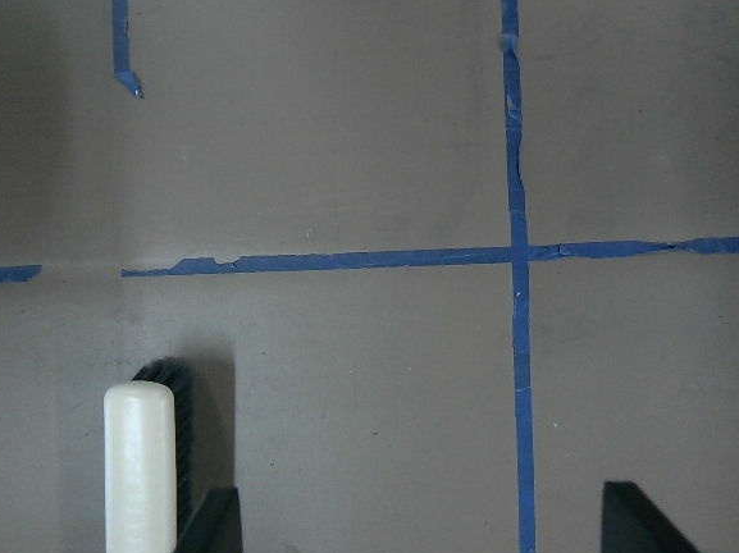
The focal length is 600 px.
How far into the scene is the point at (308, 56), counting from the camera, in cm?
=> Approximately 37.2 centimeters.
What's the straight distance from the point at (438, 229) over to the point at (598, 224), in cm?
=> Approximately 9.9 centimeters.
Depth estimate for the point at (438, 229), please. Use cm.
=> About 37.1 centimeters.
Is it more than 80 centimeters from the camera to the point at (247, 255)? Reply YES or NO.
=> NO.
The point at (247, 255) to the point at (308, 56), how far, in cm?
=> The distance is about 12.9 centimeters.
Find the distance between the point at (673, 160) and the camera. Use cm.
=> It's 36.6 centimeters away.
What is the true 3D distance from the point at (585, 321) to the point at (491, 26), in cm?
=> Best guess: 19.2 centimeters.
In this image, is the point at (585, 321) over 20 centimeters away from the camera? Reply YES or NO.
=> YES.
